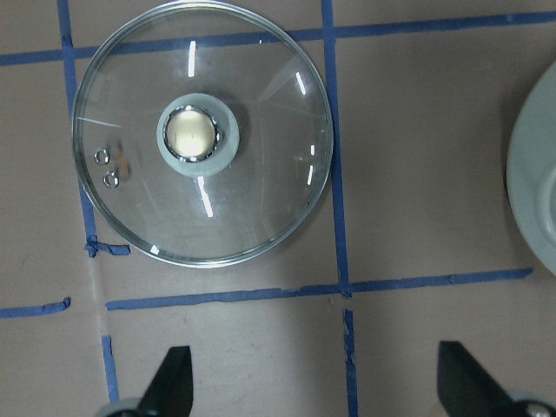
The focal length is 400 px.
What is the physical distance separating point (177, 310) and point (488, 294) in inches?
12.13

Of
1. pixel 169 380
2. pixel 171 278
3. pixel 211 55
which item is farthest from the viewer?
pixel 171 278

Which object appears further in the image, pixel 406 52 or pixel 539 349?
pixel 539 349

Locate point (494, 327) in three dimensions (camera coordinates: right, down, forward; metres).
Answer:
(0.213, 0.119, 0.400)

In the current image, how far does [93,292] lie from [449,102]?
15.28 inches

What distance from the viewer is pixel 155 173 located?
1.252 feet

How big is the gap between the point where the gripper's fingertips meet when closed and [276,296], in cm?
23.8

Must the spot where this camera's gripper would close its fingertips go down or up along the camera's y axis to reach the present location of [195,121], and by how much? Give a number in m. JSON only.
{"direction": "up", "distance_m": 0.126}

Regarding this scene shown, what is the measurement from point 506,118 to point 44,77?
0.43 m

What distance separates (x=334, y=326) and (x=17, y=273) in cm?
31.6

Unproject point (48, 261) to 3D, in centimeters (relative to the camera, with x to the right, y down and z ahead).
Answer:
(-22.8, 5.3, 39.2)

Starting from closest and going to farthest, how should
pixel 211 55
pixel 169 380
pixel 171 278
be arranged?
pixel 169 380
pixel 211 55
pixel 171 278

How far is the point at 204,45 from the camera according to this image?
367mm

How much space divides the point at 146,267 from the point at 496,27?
1.309 feet

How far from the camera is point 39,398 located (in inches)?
16.07

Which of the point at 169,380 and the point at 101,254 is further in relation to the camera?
the point at 101,254

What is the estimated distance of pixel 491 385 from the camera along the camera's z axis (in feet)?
0.38

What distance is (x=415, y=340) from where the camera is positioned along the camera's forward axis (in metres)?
0.40

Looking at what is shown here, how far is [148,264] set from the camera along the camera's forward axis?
393 mm

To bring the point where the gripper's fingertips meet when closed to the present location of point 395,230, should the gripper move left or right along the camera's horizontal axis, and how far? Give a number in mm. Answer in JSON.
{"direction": "right", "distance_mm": 98}

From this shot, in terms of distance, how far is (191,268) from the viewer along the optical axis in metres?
0.39

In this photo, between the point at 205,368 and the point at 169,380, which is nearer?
the point at 169,380

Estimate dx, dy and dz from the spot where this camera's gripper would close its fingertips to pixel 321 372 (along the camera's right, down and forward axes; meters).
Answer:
(0.028, 0.108, 0.245)

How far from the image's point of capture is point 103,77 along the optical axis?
1.215ft

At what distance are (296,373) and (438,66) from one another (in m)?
0.33

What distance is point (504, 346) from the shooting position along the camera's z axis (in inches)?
15.85

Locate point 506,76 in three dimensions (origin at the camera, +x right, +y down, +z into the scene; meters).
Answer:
(0.208, -0.122, 0.373)
